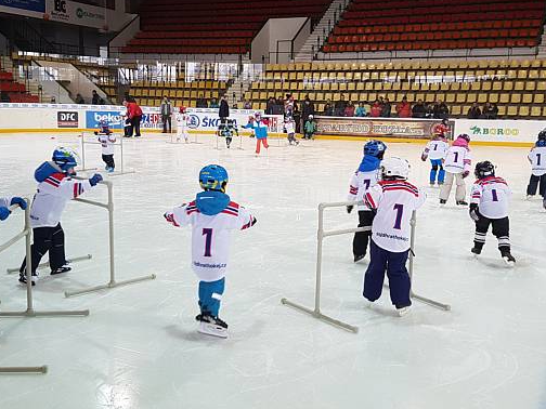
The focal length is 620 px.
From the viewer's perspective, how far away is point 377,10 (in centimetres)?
2794

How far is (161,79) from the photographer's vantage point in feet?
87.6

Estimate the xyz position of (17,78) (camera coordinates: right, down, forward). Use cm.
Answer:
(-991, -491, 2374)

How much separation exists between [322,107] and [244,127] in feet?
9.89

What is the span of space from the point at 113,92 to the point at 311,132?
10411mm

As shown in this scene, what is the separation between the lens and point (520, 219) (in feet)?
25.4

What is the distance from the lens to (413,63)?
22.9 meters

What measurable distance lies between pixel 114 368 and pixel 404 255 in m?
2.02

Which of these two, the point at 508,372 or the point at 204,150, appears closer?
the point at 508,372

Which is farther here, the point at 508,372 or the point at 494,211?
the point at 494,211

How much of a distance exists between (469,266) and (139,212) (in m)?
3.93

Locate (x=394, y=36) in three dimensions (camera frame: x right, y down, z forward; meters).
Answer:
(5.09, -7.04, 25.50)

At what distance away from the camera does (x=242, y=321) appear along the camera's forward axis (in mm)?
4033

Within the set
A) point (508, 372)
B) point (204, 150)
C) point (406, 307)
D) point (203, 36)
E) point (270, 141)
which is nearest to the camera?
point (508, 372)

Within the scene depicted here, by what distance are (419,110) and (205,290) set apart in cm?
1792

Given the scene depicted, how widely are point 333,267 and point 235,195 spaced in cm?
374

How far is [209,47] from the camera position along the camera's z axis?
29.6 meters

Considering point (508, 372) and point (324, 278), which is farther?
point (324, 278)

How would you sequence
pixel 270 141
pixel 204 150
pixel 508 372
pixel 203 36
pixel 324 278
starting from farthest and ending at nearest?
pixel 203 36 > pixel 270 141 > pixel 204 150 > pixel 324 278 > pixel 508 372

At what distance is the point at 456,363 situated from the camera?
11.4 feet

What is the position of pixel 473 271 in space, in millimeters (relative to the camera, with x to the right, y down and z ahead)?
(1732, 570, 5375)

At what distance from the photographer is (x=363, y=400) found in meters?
3.02

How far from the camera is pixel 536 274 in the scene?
5316mm
